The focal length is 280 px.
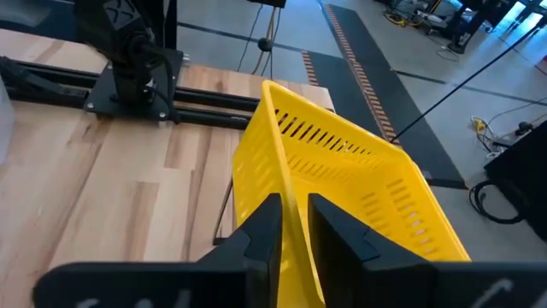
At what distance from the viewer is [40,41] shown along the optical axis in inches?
20.80

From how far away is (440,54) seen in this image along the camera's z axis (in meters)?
3.58

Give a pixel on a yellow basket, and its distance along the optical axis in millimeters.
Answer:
(343, 185), 255 millimeters

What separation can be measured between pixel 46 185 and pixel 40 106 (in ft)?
0.52

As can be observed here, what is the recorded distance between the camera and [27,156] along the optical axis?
380mm

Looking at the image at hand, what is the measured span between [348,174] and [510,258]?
1.94 meters

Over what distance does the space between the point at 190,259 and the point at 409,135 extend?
216.0 centimetres

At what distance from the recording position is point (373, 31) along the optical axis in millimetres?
3502

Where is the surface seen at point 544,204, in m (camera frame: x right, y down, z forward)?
(1.728, 0.305, 1.744)

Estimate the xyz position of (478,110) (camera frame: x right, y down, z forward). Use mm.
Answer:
(2060, -447, 2736)

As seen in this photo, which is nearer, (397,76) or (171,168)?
(171,168)

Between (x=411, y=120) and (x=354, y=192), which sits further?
(x=411, y=120)

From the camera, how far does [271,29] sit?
1.10 m

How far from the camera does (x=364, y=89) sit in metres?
2.46

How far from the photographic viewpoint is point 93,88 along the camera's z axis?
45.1 cm

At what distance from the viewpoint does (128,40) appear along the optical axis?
367 mm

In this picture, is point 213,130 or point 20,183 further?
point 213,130

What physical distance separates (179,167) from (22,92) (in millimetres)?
268
